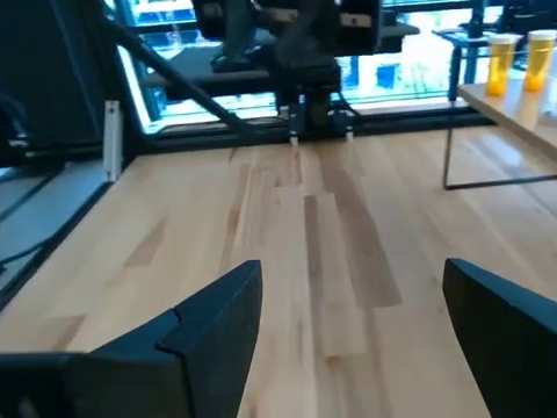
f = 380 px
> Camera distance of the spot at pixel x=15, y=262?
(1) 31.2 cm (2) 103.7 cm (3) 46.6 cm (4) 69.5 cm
(3)
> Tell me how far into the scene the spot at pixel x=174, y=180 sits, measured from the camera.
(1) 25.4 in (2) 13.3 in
(1)
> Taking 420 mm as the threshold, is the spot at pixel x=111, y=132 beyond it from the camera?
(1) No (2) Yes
(2)
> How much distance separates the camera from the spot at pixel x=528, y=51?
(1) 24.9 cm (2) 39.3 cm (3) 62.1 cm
(2)
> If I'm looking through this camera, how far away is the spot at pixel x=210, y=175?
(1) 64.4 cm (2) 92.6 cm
(1)
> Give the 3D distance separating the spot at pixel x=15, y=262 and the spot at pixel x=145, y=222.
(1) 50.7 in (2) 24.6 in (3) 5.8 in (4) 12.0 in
(3)
